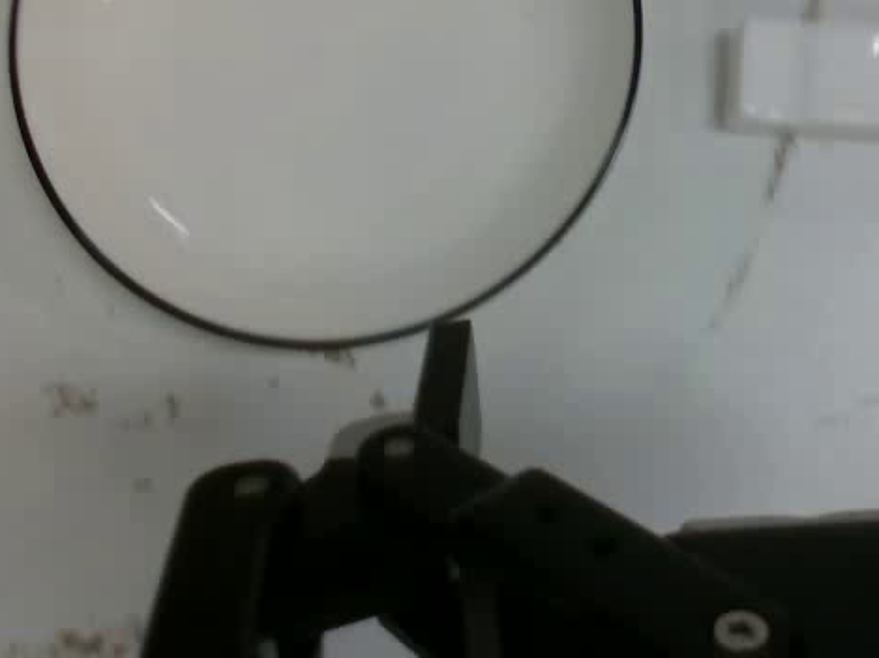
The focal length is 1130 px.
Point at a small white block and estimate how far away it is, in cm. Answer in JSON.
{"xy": [853, 81], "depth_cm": 37.4}
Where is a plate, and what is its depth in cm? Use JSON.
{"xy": [319, 40], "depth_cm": 38.5}
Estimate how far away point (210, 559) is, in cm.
11.6
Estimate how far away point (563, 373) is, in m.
0.375
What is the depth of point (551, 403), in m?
0.374
